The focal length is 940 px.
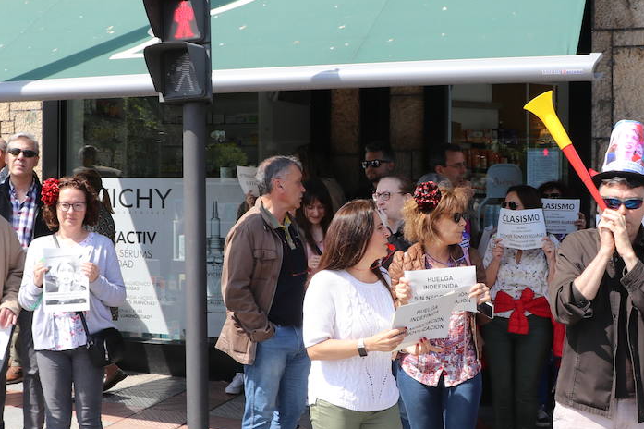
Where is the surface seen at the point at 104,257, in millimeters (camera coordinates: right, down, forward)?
(-1228, 243, 5350)

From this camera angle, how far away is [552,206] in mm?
6870

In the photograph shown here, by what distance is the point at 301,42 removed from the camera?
609 cm

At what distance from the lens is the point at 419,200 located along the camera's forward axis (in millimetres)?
4817

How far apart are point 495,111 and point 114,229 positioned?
333 centimetres

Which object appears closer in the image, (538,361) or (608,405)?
(608,405)

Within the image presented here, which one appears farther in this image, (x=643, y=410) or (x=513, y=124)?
(x=513, y=124)

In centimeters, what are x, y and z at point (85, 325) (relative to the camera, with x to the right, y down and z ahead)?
(-128, 60, 513)

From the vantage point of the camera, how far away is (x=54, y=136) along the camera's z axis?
351 inches

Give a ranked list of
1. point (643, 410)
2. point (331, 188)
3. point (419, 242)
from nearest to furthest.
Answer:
point (643, 410)
point (419, 242)
point (331, 188)

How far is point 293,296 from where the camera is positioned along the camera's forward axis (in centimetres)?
542

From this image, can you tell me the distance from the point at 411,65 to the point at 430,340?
1764 millimetres

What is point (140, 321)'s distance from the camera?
8295mm

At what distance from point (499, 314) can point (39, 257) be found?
2.76 m

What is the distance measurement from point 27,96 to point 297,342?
2.50 metres

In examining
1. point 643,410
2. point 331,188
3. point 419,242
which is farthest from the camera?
point 331,188

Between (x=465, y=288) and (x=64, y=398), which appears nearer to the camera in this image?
(x=465, y=288)

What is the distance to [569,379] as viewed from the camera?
386cm

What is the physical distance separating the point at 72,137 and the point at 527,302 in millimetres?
4986

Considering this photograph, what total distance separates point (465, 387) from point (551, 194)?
109 inches

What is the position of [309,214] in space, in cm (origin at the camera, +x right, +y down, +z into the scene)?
(-8, 0, 627)

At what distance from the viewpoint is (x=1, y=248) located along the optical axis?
5.50 metres

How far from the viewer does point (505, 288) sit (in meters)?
5.88
